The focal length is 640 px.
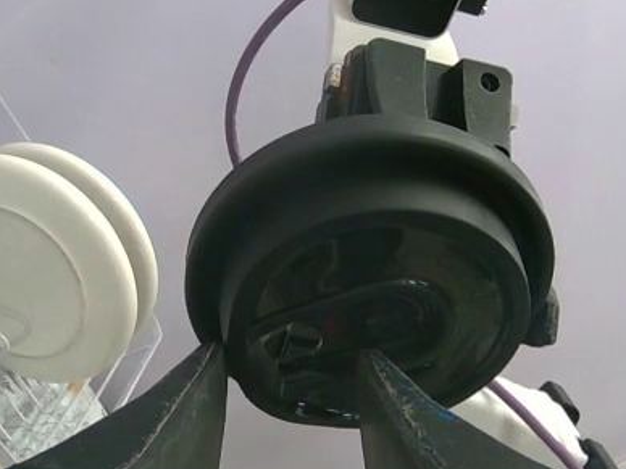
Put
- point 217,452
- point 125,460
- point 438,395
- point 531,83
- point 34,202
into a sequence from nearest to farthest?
point 125,460 < point 217,452 < point 438,395 < point 34,202 < point 531,83

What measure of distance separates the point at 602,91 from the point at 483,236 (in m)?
0.644

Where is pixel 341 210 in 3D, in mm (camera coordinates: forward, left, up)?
(124, -5, 5)

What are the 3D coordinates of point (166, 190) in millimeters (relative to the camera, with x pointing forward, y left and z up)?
(721, 166, 49)

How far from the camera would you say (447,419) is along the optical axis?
3.82 inches

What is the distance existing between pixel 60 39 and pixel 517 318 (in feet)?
2.245

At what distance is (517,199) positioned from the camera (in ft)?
0.438

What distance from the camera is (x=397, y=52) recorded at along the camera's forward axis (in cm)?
23.0

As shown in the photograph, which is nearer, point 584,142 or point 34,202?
point 34,202

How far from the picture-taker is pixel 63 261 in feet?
1.536

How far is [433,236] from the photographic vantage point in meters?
0.128

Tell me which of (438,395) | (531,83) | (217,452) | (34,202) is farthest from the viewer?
(531,83)

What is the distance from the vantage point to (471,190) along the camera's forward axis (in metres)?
0.132

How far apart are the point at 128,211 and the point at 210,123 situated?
22.9 centimetres

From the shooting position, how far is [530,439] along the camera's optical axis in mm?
400

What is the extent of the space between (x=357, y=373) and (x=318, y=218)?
0.042 meters

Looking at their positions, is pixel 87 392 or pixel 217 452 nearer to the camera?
pixel 217 452

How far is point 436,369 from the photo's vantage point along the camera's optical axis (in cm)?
15.1

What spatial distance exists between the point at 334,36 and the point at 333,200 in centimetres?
14.9

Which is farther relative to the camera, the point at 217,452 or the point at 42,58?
the point at 42,58

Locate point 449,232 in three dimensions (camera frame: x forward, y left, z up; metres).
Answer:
(0.127, -0.027, 0.000)

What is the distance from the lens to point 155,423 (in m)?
0.093

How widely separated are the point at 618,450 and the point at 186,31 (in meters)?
0.698
